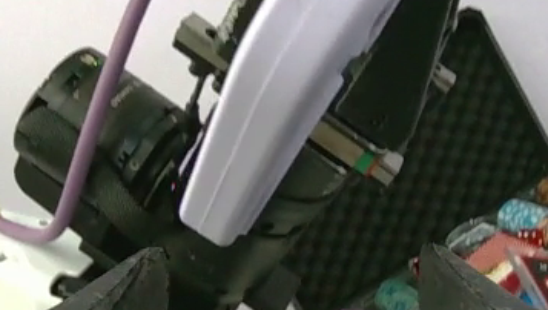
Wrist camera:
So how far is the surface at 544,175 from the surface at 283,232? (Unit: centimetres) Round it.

55 centimetres.

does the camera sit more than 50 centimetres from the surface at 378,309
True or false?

True.

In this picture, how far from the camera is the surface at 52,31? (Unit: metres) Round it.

0.67 metres.

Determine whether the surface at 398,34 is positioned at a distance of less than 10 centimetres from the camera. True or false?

False.

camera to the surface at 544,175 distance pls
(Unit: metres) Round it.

0.72 metres.

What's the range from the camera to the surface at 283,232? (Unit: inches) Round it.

10 inches.

